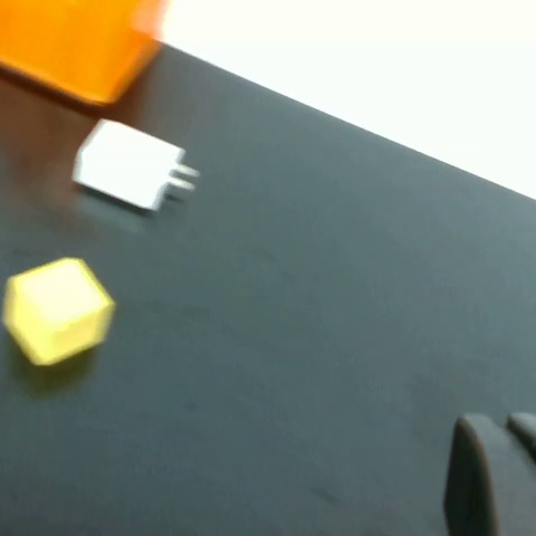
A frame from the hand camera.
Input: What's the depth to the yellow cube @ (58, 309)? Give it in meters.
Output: 0.344 meters
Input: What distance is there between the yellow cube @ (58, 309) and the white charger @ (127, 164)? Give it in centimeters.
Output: 13.9 centimeters
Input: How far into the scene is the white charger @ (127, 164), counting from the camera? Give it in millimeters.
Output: 446 millimeters
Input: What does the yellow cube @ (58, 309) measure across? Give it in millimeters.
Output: 59 millimeters
